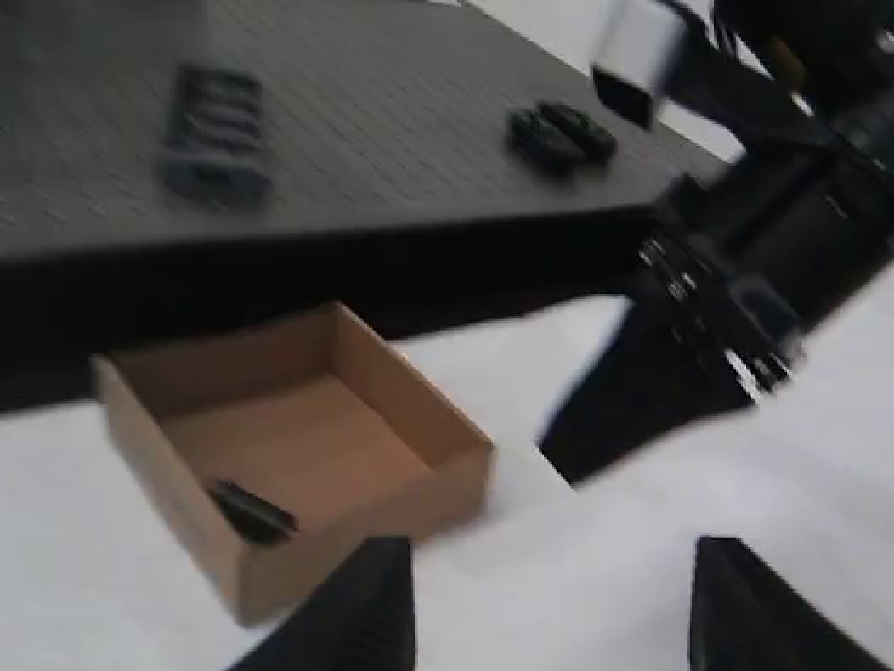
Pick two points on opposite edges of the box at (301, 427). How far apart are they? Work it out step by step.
Physical span: about 15.2 cm
Edge pixels: (154, 501), (416, 371)
Apparent span = sqrt((416 - 154)^2 + (501 - 371)^2) = 292 px
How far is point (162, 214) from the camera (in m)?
0.536
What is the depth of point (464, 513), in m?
0.472
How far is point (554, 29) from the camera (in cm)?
111.1
